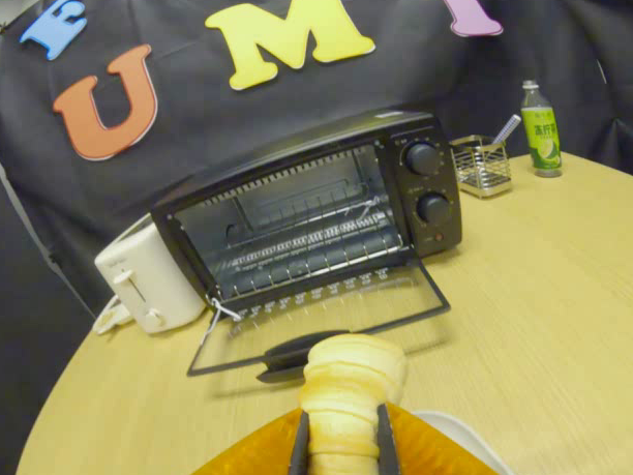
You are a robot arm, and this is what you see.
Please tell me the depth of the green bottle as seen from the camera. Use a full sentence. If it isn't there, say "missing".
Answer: Looking through the camera, the green bottle is about 450 millimeters away.
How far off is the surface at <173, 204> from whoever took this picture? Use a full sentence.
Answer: The surface at <173, 204> lies at roughly 340 millimeters from the camera.
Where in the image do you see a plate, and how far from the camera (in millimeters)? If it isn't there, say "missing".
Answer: <471, 440>, 153 millimeters
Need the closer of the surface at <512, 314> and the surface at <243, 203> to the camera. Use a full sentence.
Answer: Comparing how far the surface at <512, 314> and the surface at <243, 203> are from the camera, the nearer is the surface at <512, 314>.
